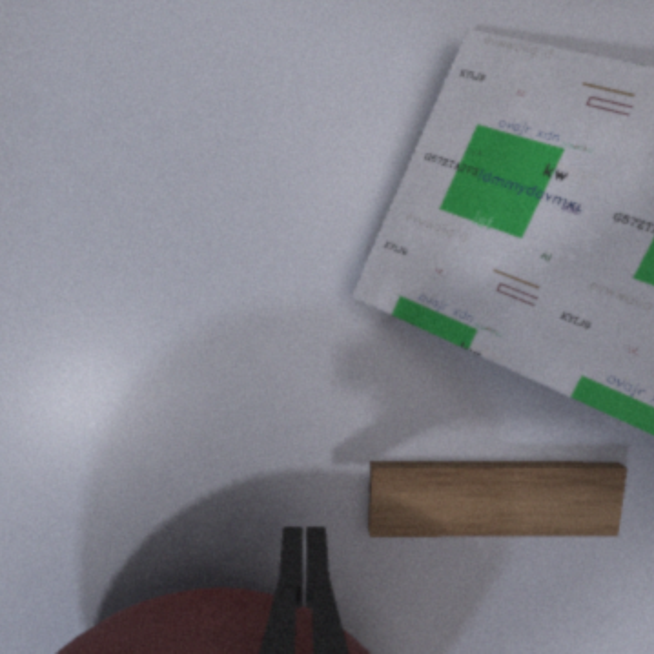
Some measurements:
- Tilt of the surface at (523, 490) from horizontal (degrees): 0 deg
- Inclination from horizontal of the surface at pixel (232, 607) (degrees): 75 deg
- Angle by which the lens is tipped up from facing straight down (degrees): 11 deg
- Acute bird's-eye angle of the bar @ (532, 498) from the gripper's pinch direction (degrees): 1 deg
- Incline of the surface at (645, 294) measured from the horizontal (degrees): 28 deg
